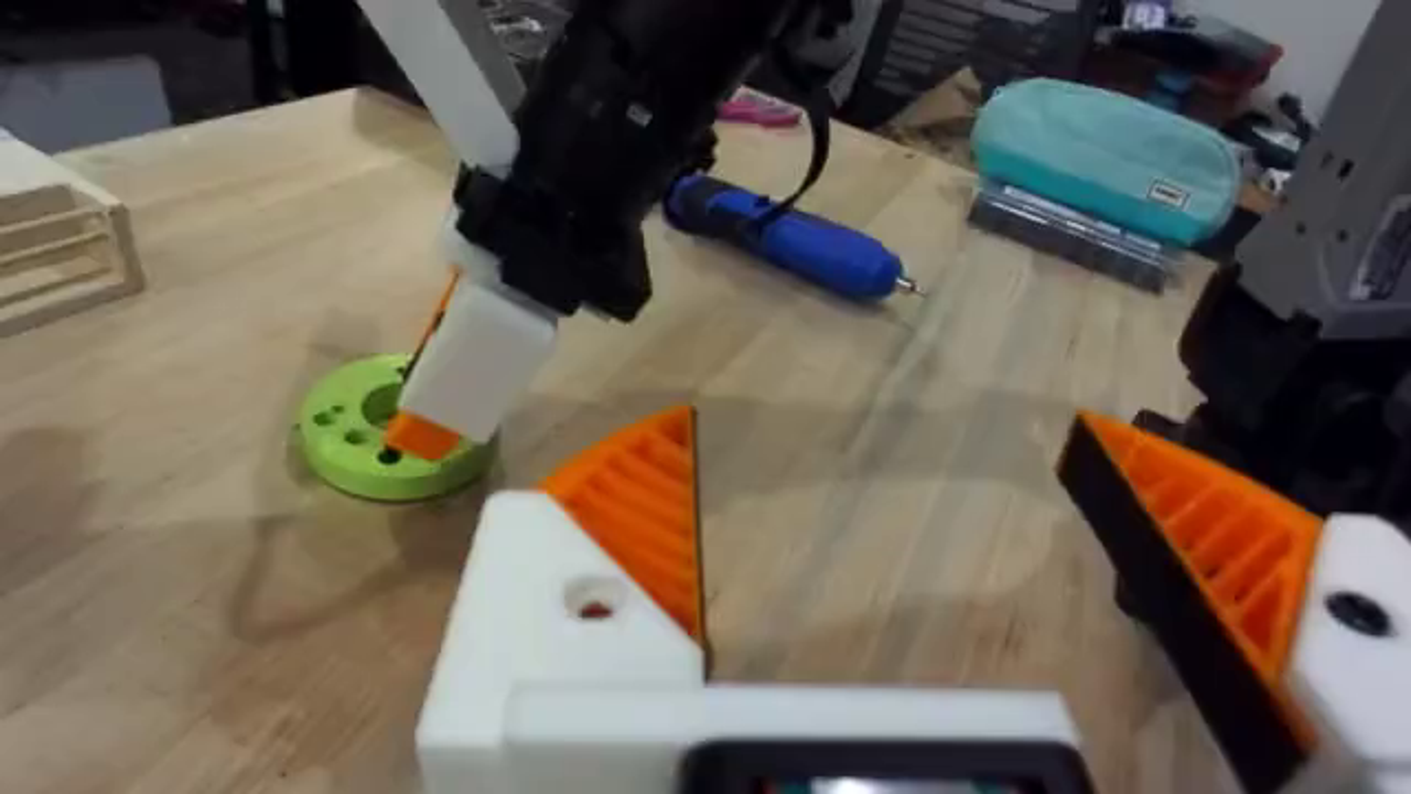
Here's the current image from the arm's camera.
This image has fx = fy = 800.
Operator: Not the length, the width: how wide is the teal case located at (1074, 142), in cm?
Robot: Probably around 11.5 centimeters.
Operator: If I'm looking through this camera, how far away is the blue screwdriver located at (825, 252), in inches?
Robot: 22.8 inches or so.
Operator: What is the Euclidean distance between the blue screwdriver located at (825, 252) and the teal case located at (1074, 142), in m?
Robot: Just about 0.343 meters.
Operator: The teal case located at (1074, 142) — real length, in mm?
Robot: That's around 239 millimeters.
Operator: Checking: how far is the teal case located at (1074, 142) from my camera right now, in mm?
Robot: 755 millimeters or so.
